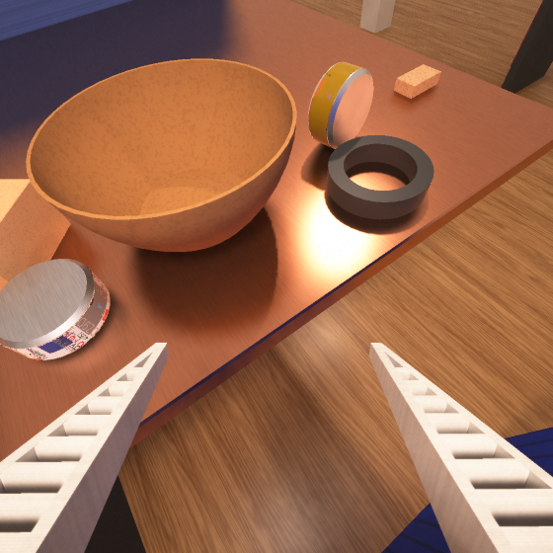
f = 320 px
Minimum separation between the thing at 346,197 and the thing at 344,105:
0.009 metres
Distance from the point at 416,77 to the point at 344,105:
0.183 metres
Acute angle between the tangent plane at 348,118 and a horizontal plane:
90°
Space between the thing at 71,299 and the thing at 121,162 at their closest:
0.034 metres
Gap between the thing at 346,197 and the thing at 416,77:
0.129 metres
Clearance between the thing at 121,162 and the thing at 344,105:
0.052 metres
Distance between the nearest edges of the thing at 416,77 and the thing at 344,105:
0.097 metres
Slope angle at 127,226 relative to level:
83°
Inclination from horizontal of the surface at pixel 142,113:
68°
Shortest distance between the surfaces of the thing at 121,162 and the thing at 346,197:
0.058 metres
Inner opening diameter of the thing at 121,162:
0.218 metres
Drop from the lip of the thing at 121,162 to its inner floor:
0.097 metres
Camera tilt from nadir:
33°
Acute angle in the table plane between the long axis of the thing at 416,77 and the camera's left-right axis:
37°
